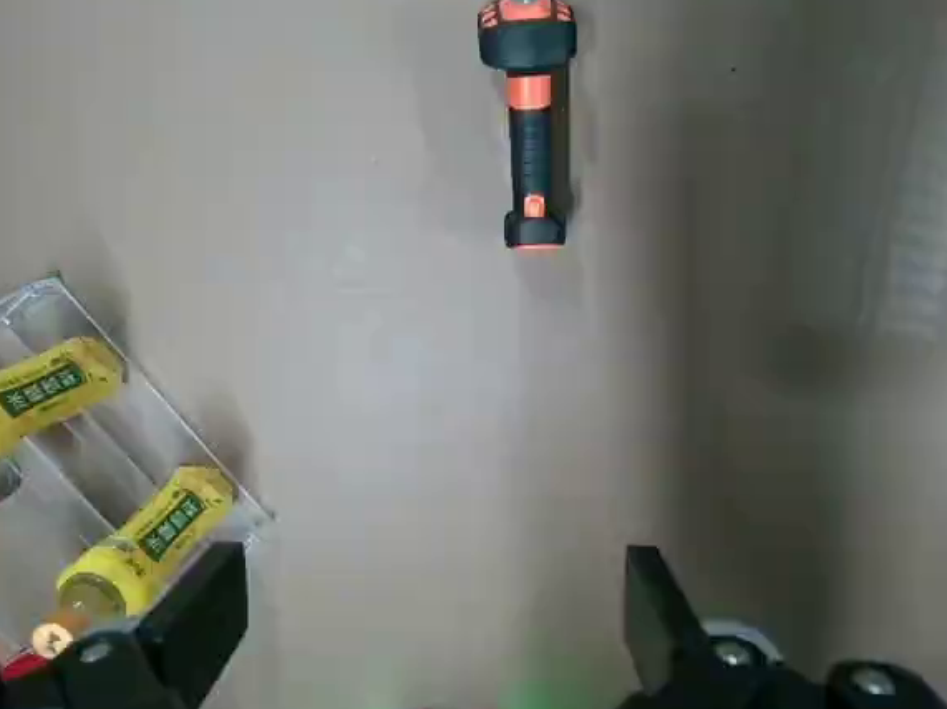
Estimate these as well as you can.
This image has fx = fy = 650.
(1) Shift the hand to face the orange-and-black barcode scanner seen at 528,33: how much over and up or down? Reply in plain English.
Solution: In its own frame, the gripper should go toward the orange-and-black barcode scanner seen at 528,33 by 4.0 centimeters to the right and 22.9 centimeters up.
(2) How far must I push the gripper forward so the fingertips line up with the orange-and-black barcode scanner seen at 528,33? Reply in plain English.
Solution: Counting only the direction the gripper points, the orange-and-black barcode scanner seen at 528,33 is ahead of the jaw tips by 32.0 centimeters.
